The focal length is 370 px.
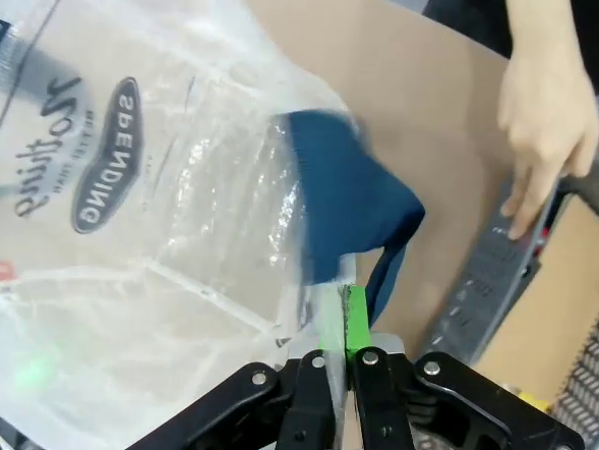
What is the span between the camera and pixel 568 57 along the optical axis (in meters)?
0.198

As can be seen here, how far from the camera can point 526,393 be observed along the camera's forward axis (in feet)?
1.148

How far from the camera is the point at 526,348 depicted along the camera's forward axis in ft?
1.150

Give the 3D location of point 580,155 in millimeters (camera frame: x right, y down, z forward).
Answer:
(216, -55, 222)

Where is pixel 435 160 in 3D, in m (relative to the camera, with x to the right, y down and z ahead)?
(0.144, -0.069, 0.368)

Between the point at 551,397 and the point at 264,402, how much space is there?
1.471 feet

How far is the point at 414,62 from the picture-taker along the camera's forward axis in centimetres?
36.2

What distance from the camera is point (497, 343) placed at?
0.352 m

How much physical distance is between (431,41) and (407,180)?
162 mm

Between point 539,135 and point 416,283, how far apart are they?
208 millimetres

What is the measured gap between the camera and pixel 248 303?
1.187 feet

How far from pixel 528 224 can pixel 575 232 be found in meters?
0.136

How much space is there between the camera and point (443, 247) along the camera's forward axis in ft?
1.224

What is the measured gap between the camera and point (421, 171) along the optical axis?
0.371 metres

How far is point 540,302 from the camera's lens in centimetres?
34.5

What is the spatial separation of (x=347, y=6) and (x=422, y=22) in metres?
0.087

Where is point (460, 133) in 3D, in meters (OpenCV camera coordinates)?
(0.171, -0.098, 0.361)

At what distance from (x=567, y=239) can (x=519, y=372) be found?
6.40 inches
